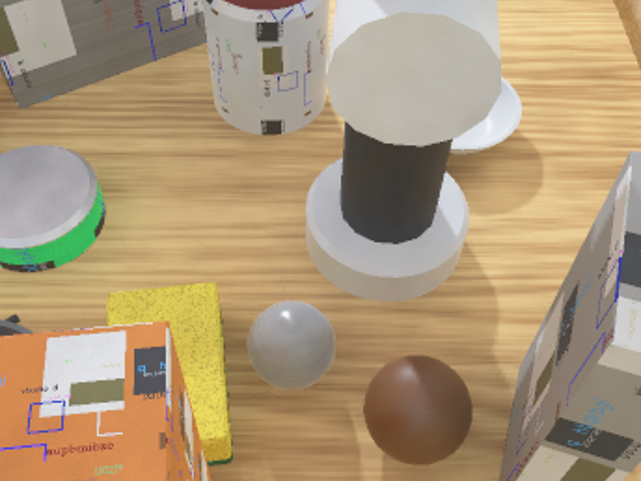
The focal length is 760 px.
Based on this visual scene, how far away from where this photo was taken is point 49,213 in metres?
0.464

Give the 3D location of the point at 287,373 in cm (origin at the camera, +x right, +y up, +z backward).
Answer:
(-1.7, -7.1, -40.4)

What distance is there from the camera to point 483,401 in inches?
17.12

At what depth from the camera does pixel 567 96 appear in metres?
0.587

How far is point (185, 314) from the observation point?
1.393 feet

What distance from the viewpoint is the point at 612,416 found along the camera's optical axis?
11.10 inches

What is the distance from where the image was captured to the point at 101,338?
239 mm

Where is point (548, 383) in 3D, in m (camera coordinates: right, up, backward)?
(0.101, -0.063, -0.338)

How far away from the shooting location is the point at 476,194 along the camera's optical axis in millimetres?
526

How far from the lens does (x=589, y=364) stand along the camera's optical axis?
0.268 metres

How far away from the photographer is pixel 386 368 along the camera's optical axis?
39.6 centimetres
